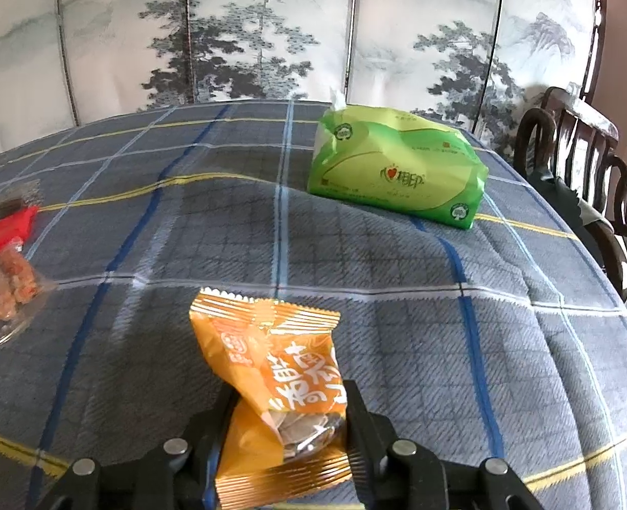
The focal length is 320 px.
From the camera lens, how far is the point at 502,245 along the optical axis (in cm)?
22.8

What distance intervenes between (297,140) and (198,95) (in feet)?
2.445

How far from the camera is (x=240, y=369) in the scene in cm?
8.6

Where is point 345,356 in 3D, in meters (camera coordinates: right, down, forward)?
(0.015, 0.046, 0.138)

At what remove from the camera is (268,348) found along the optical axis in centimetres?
9.8

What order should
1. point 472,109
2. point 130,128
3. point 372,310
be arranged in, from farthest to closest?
point 472,109 > point 130,128 > point 372,310

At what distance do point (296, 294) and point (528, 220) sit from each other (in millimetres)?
269

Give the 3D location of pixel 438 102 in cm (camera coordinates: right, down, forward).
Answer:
(45.1, -56.0, 97.4)

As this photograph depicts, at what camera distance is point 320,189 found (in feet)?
0.777

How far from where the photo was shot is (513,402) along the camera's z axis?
12.3cm

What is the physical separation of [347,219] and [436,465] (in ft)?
0.508

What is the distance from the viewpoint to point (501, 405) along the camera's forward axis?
0.122 metres

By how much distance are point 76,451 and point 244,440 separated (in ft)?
0.280

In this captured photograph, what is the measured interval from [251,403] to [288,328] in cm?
3.3

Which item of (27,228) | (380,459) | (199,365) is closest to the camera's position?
(380,459)

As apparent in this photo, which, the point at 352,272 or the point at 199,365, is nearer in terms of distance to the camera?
the point at 199,365

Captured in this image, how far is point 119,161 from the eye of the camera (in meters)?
0.301

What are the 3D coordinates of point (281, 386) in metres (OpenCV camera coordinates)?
(-0.009, 0.039, 0.088)

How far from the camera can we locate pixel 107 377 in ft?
0.373

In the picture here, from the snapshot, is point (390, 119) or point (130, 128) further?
point (130, 128)

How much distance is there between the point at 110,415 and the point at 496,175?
1.472 feet

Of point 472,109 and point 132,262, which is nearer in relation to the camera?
point 132,262

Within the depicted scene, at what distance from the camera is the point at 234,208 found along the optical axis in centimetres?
21.5
